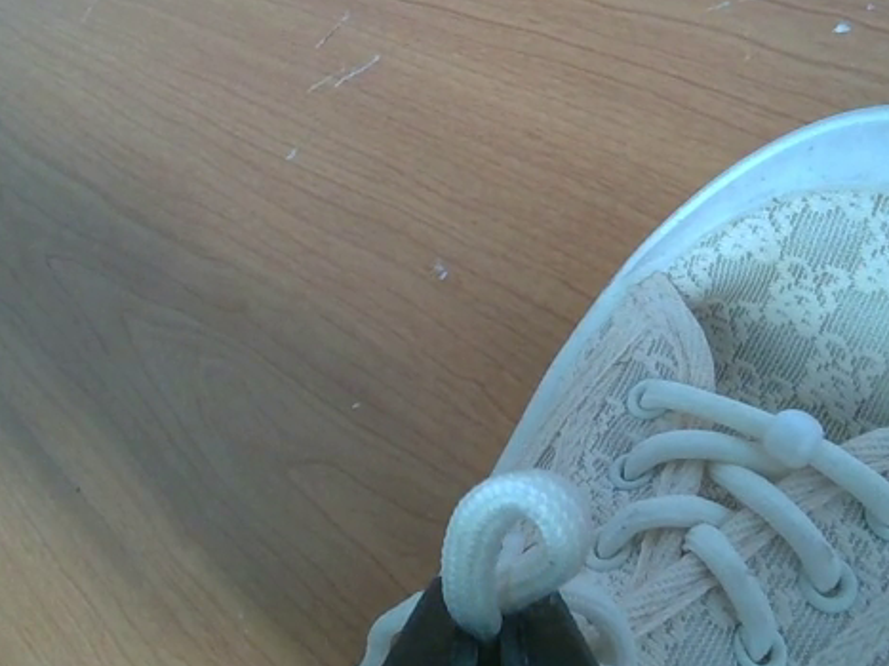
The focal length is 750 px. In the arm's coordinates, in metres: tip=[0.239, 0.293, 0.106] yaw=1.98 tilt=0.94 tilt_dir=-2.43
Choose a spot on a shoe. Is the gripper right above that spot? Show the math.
Shoe: pixel (809, 419)
Spot straight below the gripper: (642, 648)
Error right in the image: about 0.043 m
Error up in the image: about 0.033 m
Image right, in the arm's axes = (cos(yaw), sin(yaw)) = (cos(1.98), sin(1.98)) = (-0.398, 0.917)
Image up, in the arm's axes = (-sin(yaw), cos(yaw)) = (-0.917, -0.398)
Move = error right * image right + error up * image up = 0.043 * (-0.398, 0.917) + 0.033 * (-0.917, -0.398) = (-0.047, 0.026) m
New position = tip + move = (0.239, 0.293) + (-0.047, 0.026) = (0.192, 0.319) m
Distance to move = sqrt((-0.047)^2 + 0.026^2) = 0.054 m
Lined up (within 0.02 m)? 0.054 >= 0.02, so no
